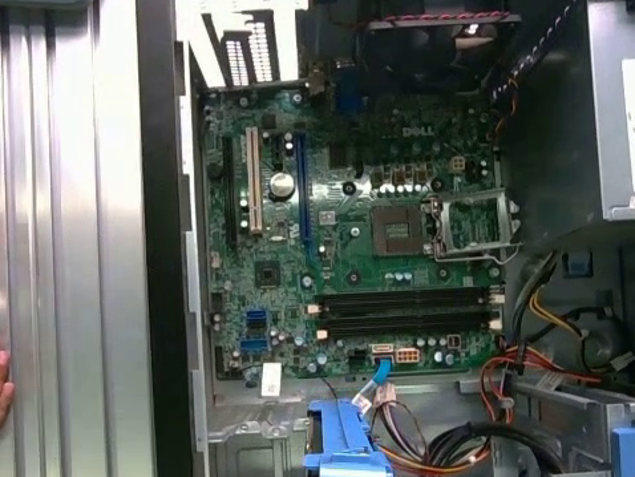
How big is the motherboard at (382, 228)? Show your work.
Real size: about 24.7 cm
Endpoints: (207, 236), (511, 223)
Size in the image = sqrt((511 - 207)^2 + (236 - 223)^2) = 304 px
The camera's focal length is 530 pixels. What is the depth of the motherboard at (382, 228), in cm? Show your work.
Depth = focal length * real size / size in the image = 530 * 24.7 / 304 = 43.1 cm
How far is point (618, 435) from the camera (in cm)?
28.5
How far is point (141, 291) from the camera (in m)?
0.46
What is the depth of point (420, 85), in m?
0.38
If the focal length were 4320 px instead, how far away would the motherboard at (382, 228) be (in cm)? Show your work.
Depth = focal length * real size / size in the image = 4320 * 24.7 / 304 = 351.0 cm
